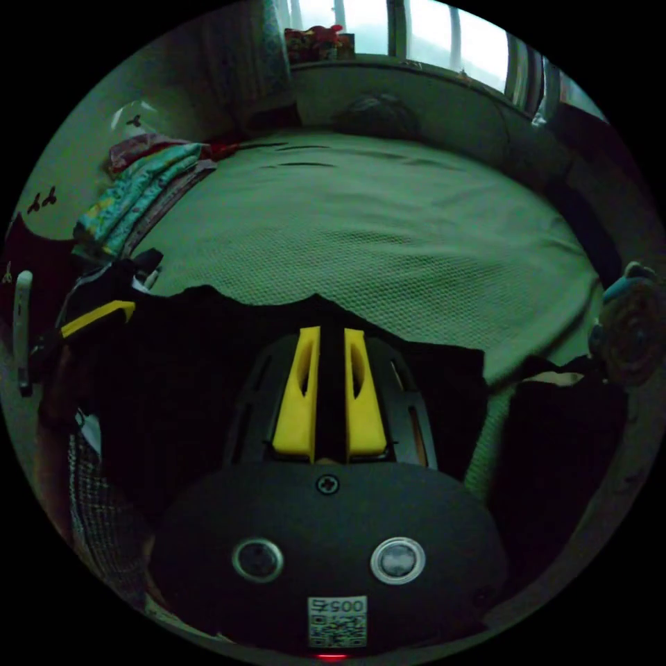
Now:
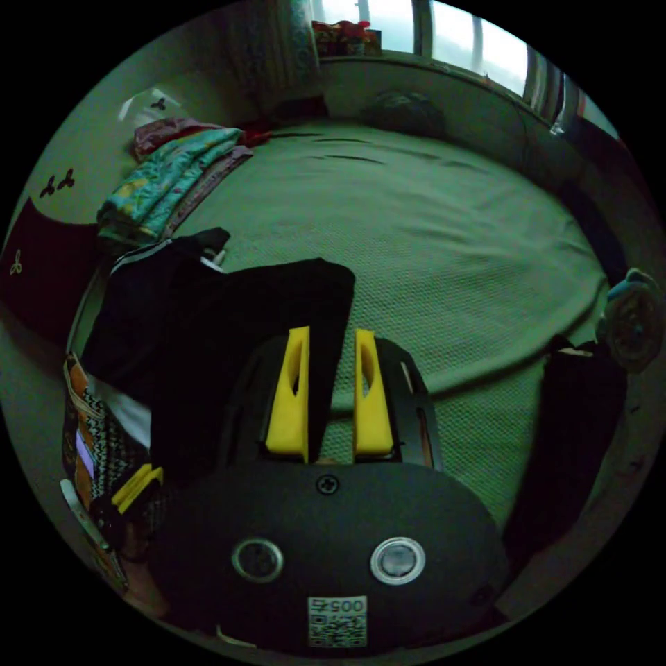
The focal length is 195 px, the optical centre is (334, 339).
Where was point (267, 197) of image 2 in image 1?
[208, 213]
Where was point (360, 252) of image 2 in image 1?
[268, 265]
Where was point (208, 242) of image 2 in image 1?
[140, 263]
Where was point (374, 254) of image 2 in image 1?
[282, 266]
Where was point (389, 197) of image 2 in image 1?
[322, 201]
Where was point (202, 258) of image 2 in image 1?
[134, 280]
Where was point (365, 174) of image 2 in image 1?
[308, 181]
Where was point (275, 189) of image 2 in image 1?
[218, 204]
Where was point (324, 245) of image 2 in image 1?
[236, 259]
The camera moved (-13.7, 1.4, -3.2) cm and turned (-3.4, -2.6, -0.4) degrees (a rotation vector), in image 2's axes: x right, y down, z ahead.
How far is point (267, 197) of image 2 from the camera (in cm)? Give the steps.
Same point in image 1: (208, 213)
Lens distortion: too large to triangulate
Estimated depth ≈ 41.7 cm
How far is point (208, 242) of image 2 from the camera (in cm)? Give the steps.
Same point in image 1: (140, 263)
Lens distortion: too large to triangulate
Estimated depth ≈ 30.3 cm
